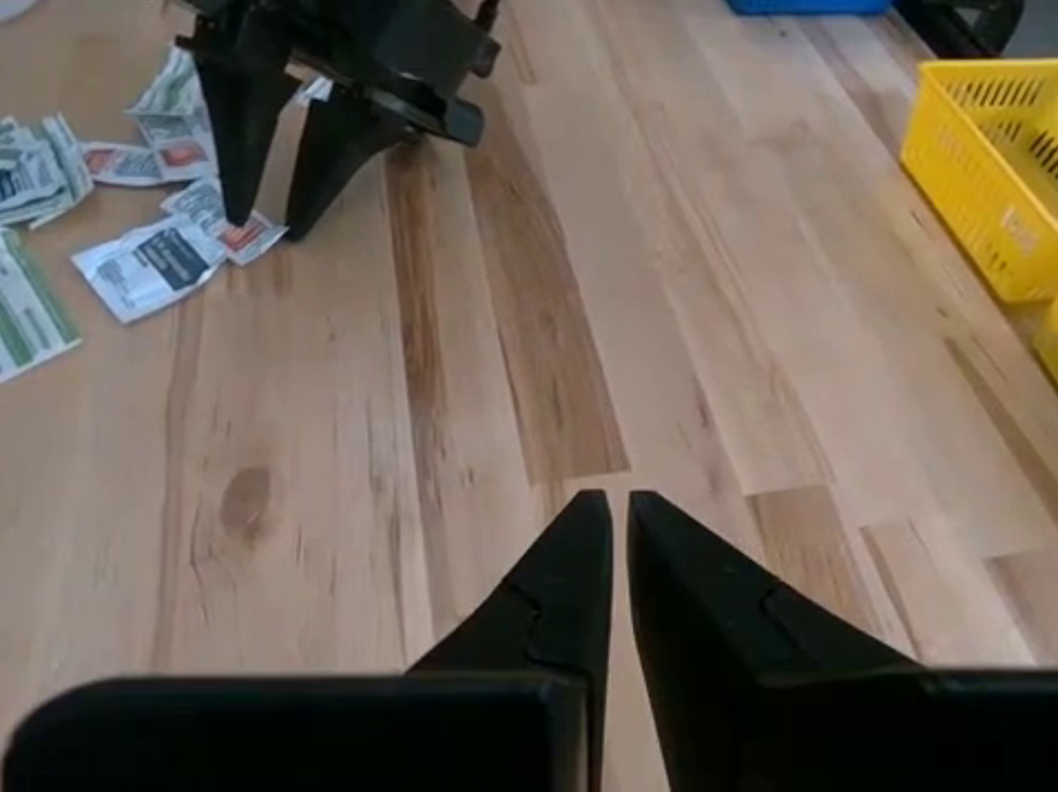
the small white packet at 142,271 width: 0.056 m
